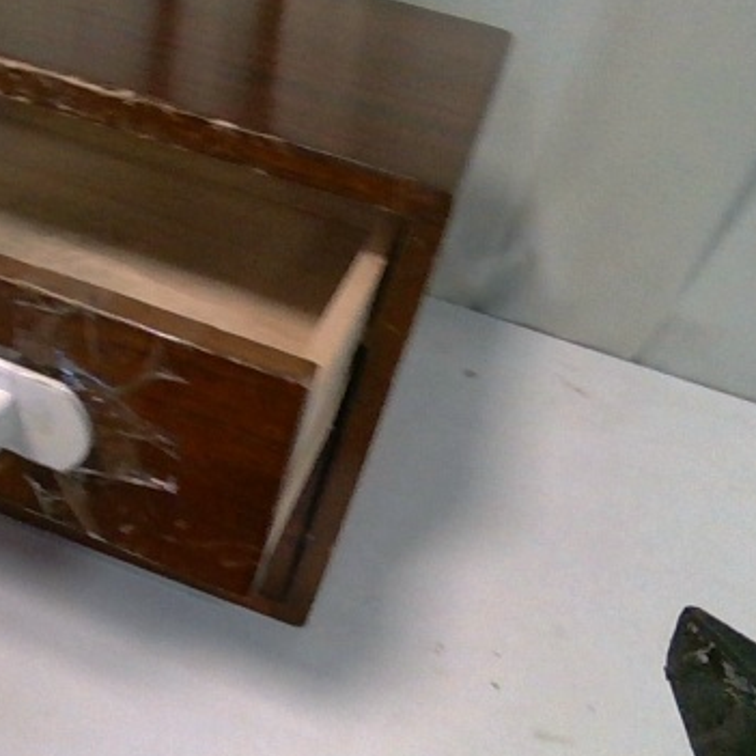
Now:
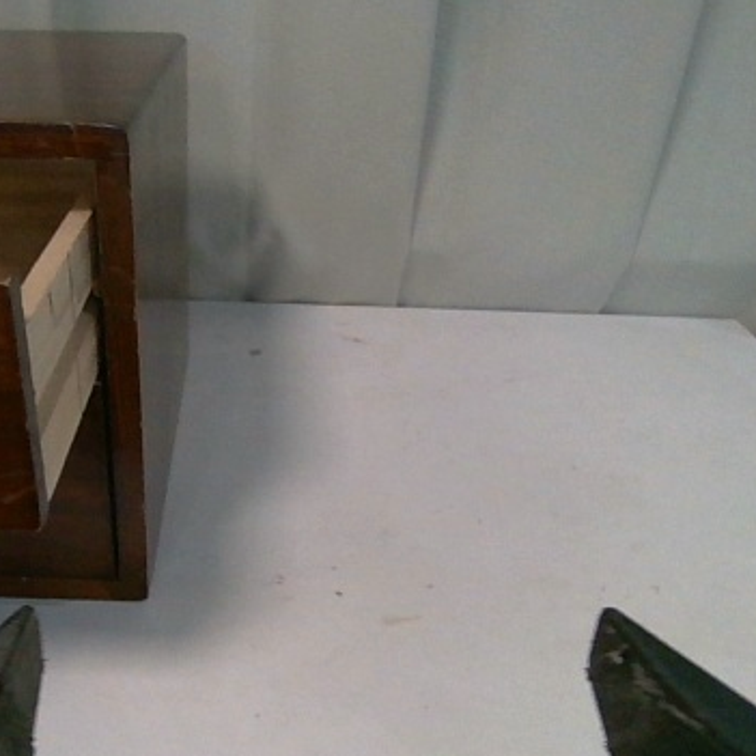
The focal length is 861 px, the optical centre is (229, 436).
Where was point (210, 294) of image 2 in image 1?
[441, 292]
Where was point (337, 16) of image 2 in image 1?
[686, 46]
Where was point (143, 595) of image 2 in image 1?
[301, 621]
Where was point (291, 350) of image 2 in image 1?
[509, 383]
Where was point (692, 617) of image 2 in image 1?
out of view
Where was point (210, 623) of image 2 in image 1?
[358, 673]
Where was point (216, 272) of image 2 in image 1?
[454, 274]
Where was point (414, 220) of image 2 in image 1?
[688, 284]
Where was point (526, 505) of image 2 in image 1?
hidden
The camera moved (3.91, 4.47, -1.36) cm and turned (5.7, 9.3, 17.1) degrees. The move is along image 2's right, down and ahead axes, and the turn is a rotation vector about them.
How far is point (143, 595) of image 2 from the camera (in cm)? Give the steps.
In image 1: (301, 621)
Lens distortion: small
With the camera's turn undone = (301, 621) rotated by (-5.7, -9.3, -17.1) degrees = (228, 701)
Shift in y = 701 - 595 = 106 px
Pixels from centre = 701 - 436 = 265 px
Depth = (focal length * move down - pixels from centre * move ahead) / shift = (861 * 4.47 - 265 * (-1.36)) / 106 = (3848.67 - (-360.4)) / 106 = 4209.07 / 106 = 39.7 cm
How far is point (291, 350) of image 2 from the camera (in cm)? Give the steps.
In image 1: (509, 383)
Lens distortion: small
With the camera's turn undone = (509, 383) rotated by (-5.7, -9.3, -17.1) degrees = (348, 412)
Shift in y = 412 - 350 = 62 px
Pixels from centre = 412 - 436 = -24 px
Depth = (focal length * move down - pixels from centre * move ahead) / shift = (861 * 4.47 - (-24) * (-1.36)) / 62 = (3848.67 - 32.64) / 62 = 3816.03 / 62 = 61.5 cm
